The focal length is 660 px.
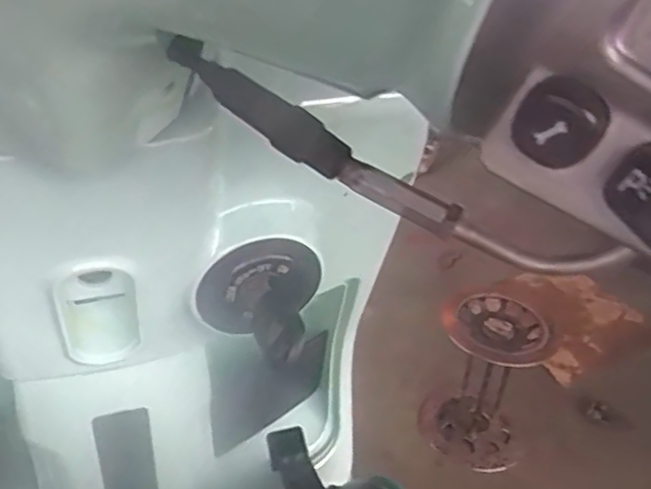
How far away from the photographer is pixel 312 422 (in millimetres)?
600

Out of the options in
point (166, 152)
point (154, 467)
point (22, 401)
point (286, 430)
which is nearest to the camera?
point (166, 152)

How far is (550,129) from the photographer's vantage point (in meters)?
0.102

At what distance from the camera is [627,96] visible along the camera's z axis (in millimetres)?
99

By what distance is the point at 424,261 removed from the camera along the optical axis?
1.834 m

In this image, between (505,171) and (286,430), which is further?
(286,430)

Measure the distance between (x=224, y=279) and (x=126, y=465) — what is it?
223 mm

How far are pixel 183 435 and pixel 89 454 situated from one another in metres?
0.070

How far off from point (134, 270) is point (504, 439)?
3.869ft

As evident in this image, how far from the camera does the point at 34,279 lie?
10.96 inches

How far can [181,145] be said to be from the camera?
24.7 cm

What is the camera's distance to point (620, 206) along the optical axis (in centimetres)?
10.1

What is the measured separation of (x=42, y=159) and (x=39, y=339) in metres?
0.144

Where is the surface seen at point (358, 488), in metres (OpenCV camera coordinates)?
(0.026, 0.191, 0.516)

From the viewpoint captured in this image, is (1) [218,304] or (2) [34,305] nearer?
(2) [34,305]

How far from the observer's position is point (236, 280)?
323 millimetres

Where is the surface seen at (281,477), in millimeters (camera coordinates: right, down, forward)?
(-38, 199, 564)

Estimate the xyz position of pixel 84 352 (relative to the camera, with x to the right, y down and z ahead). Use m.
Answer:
(-0.123, 0.055, 0.337)

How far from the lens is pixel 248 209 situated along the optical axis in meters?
0.317

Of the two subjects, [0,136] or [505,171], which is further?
[0,136]

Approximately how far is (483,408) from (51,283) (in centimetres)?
121.3

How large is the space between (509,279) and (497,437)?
558mm

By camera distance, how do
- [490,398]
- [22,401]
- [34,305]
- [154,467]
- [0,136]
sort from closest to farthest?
1. [0,136]
2. [34,305]
3. [22,401]
4. [154,467]
5. [490,398]
